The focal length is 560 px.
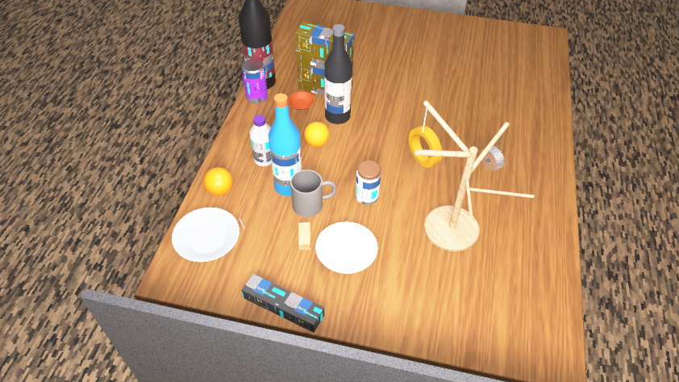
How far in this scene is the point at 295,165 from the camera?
139.0 centimetres

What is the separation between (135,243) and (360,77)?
1163mm

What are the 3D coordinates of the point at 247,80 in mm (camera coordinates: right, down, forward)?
(-268, -321, 1626)

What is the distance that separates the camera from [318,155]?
1560 mm

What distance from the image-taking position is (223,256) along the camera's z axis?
1343 mm

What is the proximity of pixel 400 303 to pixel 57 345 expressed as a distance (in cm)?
137.2

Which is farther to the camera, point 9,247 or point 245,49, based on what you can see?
point 9,247

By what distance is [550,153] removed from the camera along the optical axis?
157.4 centimetres

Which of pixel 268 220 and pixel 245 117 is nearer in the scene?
pixel 268 220

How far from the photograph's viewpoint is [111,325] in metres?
1.154

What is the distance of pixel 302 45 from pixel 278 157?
1.387ft

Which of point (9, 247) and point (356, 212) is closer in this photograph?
point (356, 212)

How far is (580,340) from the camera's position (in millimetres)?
1216

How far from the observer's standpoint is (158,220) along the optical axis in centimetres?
233.6

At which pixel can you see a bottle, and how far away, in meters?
(284, 147), 1.326 meters

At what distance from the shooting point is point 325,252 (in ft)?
4.402

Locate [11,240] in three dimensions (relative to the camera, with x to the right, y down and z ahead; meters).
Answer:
(-1.330, 0.200, 2.262)

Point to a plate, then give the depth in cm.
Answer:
(346, 247), 135.9 cm

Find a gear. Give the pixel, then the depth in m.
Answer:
[493, 159], 1.327 m

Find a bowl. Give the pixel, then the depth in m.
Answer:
[301, 100], 1.700 m

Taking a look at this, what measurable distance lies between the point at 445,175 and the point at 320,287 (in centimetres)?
47.9
